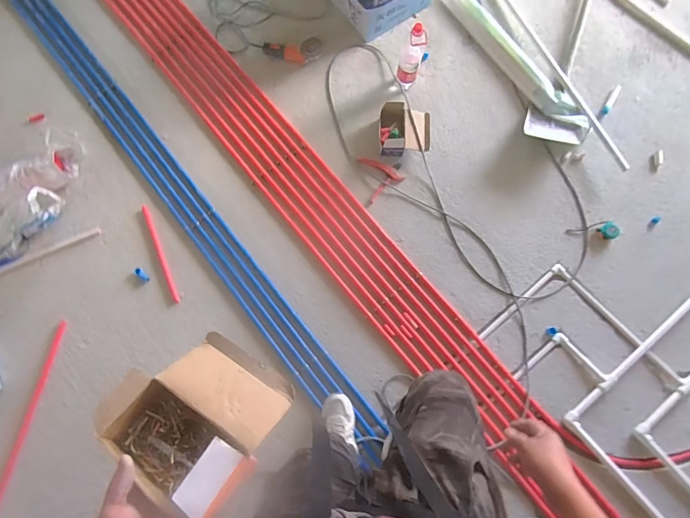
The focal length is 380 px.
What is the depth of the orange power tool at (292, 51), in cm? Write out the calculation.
Edges: (262, 51), (322, 45)
True size across the view ~ 26.9 cm
Size in the image = sqrt((322 - 262)**2 + (51 - 45)**2) = 60 px
Distance = focal length * true size / size in the image = 380 * 26.9 / 60 = 170.4 cm
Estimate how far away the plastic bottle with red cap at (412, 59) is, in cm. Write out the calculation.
Edges: (424, 27), (401, 87)
True size across the view ~ 25.6 cm
Size in the image = sqrt((424 - 401)**2 + (87 - 27)**2) = 64 px
Distance = focal length * true size / size in the image = 380 * 25.6 / 64 = 152.0 cm
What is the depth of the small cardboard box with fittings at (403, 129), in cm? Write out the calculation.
Edges: (400, 101), (400, 156)
True size across the view ~ 22.8 cm
Size in the image = 156 - 101 = 55 px
Distance = focal length * true size / size in the image = 380 * 22.8 / 55 = 157.5 cm
